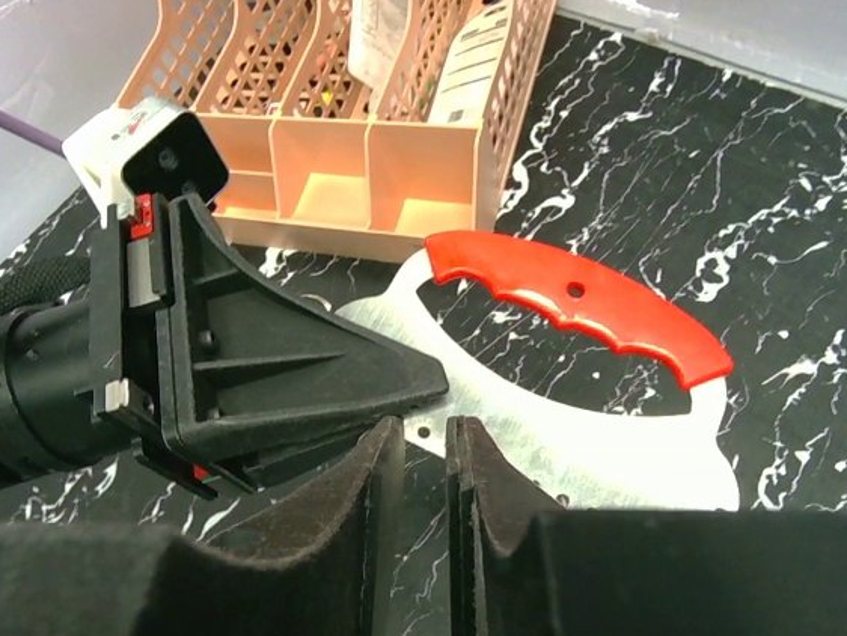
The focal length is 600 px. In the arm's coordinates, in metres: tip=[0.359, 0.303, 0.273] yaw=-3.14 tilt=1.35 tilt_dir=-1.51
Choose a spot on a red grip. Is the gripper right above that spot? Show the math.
Red grip: pixel (580, 294)
Where the gripper would land: (529, 560)
Gap right in the picture ≈ 0.043 m
Gap up in the picture ≈ 0.050 m
Picture right, in the arm's axes = (cos(yaw), sin(yaw)) = (cos(-3.14), sin(-3.14)) = (-1.000, -0.002)
Picture up, in the arm's axes = (-sin(yaw), cos(yaw)) = (0.002, -1.000)
Move = gap right · picture right + gap up · picture up = 0.043 · (-1.000, -0.002) + 0.050 · (0.002, -1.000) = (-0.043, -0.050) m
Target = tip + move = (0.359, 0.303) + (-0.043, -0.050) = (0.316, 0.253) m
Distance to move = √((-0.043)² + (-0.050)²) = 0.066 m
Lined up (within 0.02 m)? 0.066 ≥ 0.02, so no
